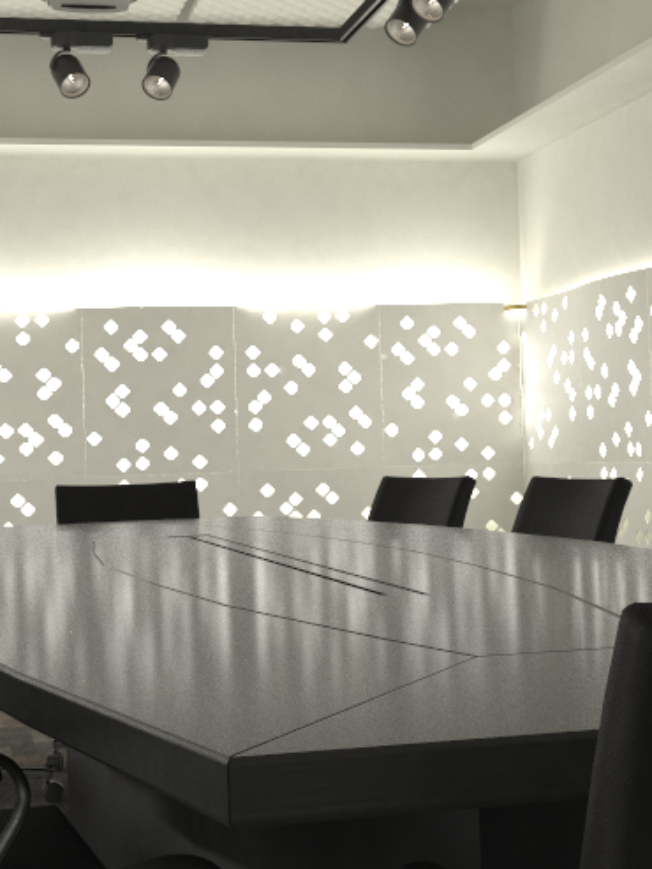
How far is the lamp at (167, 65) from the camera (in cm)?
460.9
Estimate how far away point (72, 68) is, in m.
4.474
